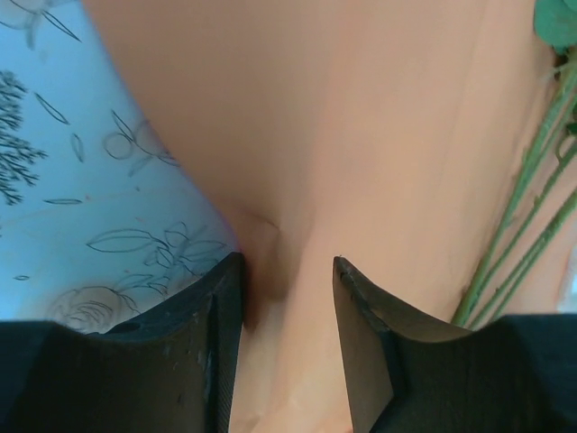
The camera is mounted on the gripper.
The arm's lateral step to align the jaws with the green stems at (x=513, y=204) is 19.6 cm to the right.
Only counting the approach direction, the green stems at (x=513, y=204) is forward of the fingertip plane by 12.6 cm.
